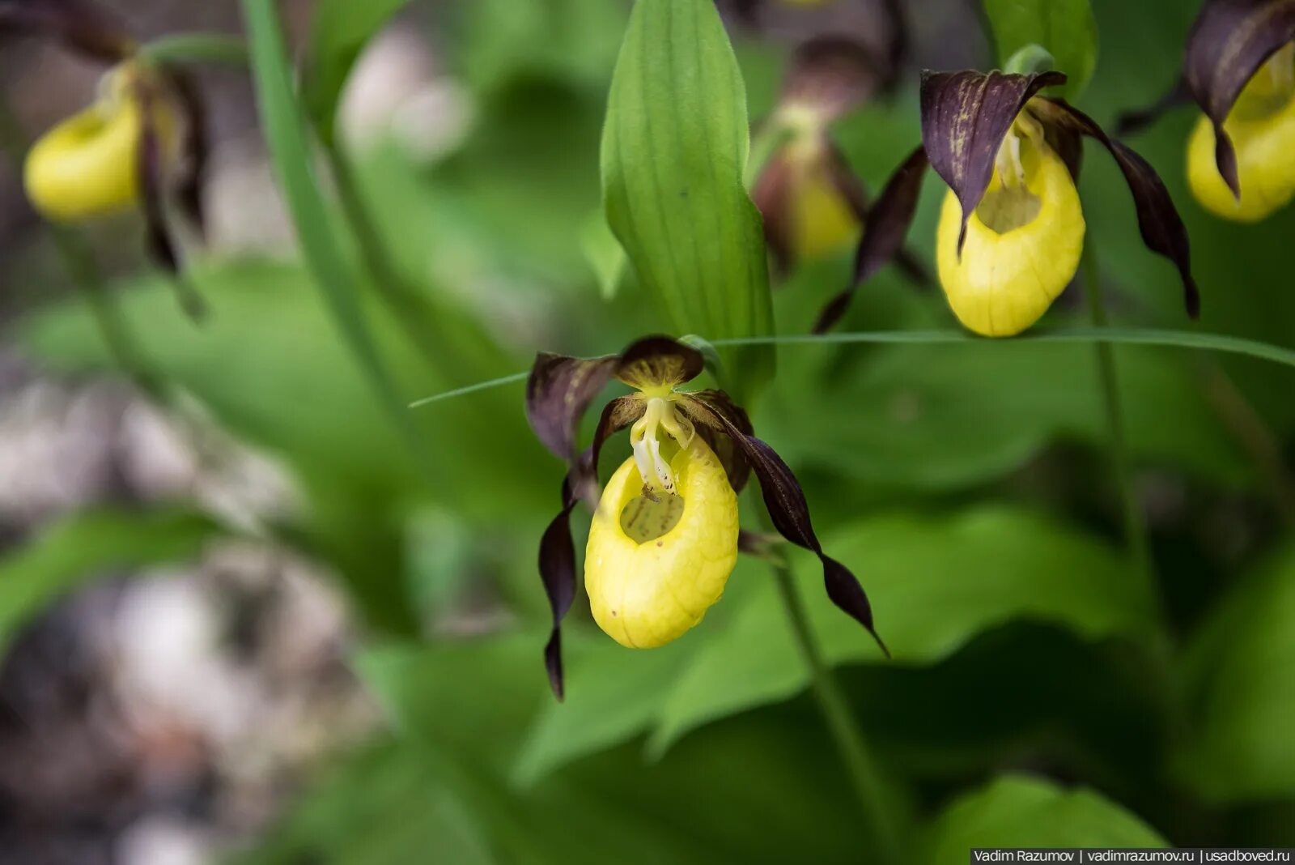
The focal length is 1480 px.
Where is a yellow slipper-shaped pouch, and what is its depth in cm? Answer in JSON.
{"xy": [662, 549], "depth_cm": 21.8}
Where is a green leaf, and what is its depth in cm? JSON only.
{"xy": [903, 594], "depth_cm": 28.5}
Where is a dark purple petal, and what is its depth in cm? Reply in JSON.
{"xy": [561, 529], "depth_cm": 23.1}
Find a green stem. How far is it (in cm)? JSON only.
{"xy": [1118, 432], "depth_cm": 26.7}
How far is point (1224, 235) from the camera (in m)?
0.33
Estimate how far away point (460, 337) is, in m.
0.39
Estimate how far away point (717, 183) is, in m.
0.23
